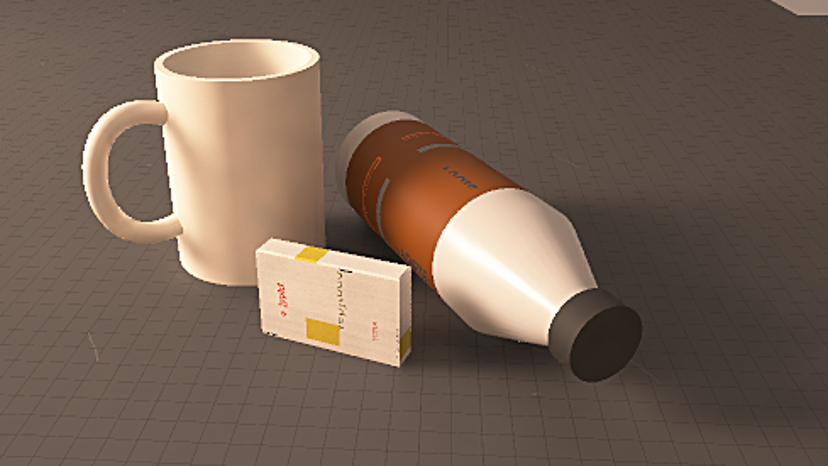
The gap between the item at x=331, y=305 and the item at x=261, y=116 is 3.2 cm.
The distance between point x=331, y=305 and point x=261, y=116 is 8.6 cm.
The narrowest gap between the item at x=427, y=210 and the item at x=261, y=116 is 1.2 cm.
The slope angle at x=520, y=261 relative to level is 42°.
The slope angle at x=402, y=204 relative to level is 64°.
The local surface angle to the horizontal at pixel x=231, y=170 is 90°.
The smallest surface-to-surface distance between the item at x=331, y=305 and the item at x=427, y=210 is 1.6 cm.
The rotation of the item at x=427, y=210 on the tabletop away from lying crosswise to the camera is 64°.
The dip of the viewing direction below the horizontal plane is 26°.
